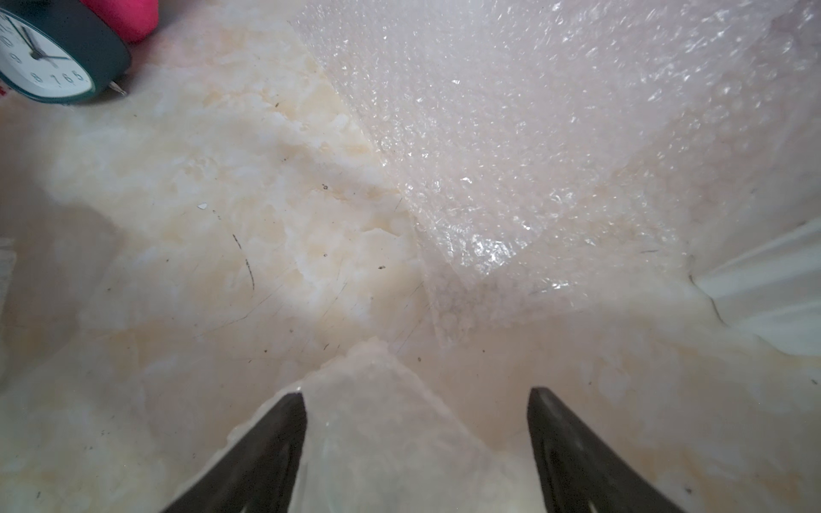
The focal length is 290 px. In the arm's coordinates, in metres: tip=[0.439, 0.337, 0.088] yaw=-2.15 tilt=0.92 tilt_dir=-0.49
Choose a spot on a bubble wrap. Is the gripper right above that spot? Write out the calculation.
Bubble wrap: pixel (369, 417)
Going straight down, the gripper lands at: (428, 411)
Error right in the image: about -0.033 m
Error up in the image: about -0.002 m
Image right, in the arm's axes = (cos(yaw), sin(yaw)) = (cos(-2.15), sin(-2.15)) = (-0.547, -0.837)
Image up, in the arm's axes = (-sin(yaw), cos(yaw)) = (0.837, -0.547)
Move = error right * image right + error up * image up = -0.033 * (-0.547, -0.837) + (-0.002) * (0.837, -0.547) = (0.016, 0.029) m
Goal = tip + move = (0.439, 0.337) + (0.016, 0.029) = (0.455, 0.366) m
Distance to move = sqrt(0.016^2 + 0.029^2) = 0.033 m
Lined up (within 0.02 m)? 0.033 >= 0.02, so no
